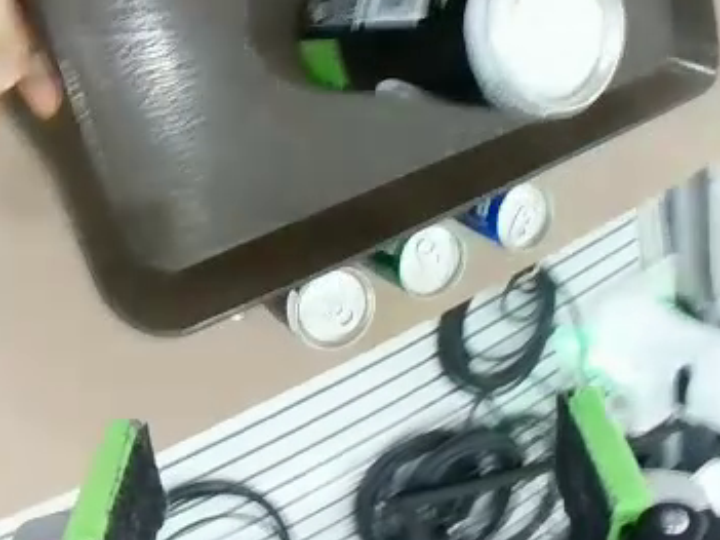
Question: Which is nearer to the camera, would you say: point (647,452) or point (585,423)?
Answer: Point (585,423).

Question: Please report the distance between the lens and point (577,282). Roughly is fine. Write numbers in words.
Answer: Ninety-four centimetres.

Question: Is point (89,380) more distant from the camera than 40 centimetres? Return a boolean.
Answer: True

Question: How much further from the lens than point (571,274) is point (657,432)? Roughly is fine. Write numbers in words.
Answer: Seventeen centimetres.

